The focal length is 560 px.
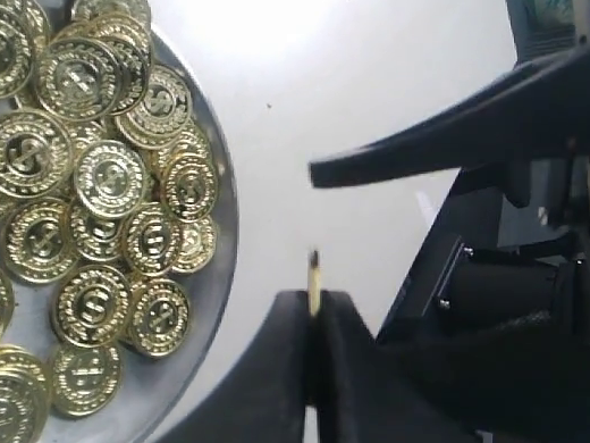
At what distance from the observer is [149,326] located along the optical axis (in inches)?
10.36

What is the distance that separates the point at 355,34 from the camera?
41.8 centimetres

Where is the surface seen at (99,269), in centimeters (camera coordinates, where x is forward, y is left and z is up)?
(24.5, 8.4, -2.0)

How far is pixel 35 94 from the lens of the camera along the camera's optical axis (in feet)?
0.714

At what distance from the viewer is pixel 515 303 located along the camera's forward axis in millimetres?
467

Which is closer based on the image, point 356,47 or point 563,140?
point 563,140

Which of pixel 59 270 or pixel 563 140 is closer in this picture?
pixel 563 140

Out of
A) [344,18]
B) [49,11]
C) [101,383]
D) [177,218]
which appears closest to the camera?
[49,11]

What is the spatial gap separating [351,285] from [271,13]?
19.7 centimetres

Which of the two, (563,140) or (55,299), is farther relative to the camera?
(55,299)

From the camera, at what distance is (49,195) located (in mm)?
228

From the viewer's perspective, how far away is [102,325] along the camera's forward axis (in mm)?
245

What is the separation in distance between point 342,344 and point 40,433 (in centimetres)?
17.7

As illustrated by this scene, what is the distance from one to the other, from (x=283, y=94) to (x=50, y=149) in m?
0.163

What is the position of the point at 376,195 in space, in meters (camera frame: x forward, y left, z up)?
(0.440, -0.064, 0.020)

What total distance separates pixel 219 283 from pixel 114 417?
7.7 centimetres

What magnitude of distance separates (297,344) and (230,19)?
259mm

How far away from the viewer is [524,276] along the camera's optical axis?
1.559ft

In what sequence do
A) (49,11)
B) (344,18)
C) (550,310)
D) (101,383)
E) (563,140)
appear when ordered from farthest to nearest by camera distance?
(550,310)
(344,18)
(101,383)
(49,11)
(563,140)

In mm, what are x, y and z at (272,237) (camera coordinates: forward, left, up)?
(341, 13, -10)

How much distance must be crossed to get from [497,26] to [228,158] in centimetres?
53.3

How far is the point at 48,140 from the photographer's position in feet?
0.730

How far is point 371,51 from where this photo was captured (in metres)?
0.437
